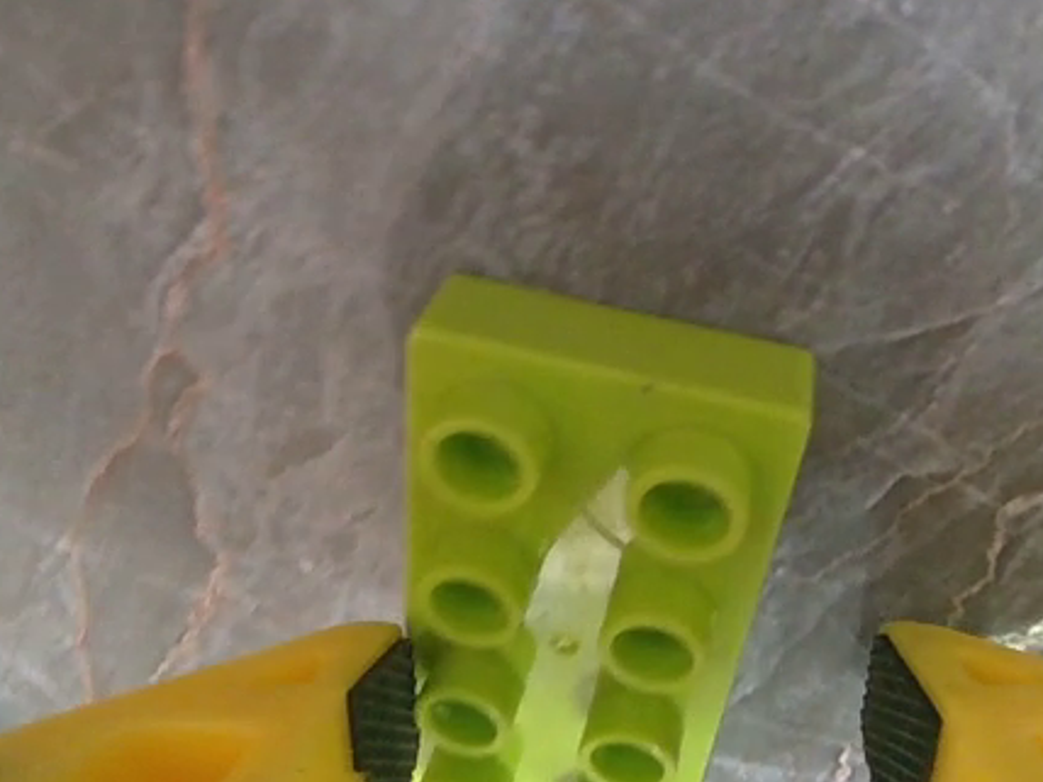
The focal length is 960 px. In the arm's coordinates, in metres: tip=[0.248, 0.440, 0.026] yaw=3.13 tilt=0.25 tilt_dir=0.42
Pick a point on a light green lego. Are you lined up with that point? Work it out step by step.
Light green lego: pixel (590, 561)
Where the gripper would land: (640, 664)
Offset right in the image ~ -0.004 m
Offset up in the image ~ 0.018 m
Image right, in the arm's axes = (cos(yaw), sin(yaw)) = (cos(3.13), sin(3.13)) = (-1.000, 0.012)
Image up, in the arm's axes = (-sin(yaw), cos(yaw)) = (-0.012, -1.000)
Move = offset right * image right + offset up * image up = -0.004 * (-1.000, 0.012) + 0.018 * (-0.012, -1.000) = (0.004, -0.018) m
New position = tip + move = (0.248, 0.440) + (0.004, -0.018) = (0.252, 0.422) m
Distance to move = sqrt(0.004**2 + (-0.018)**2) = 0.018 m
Lined up (within 0.02 m)? 0.018 < 0.02, so yes
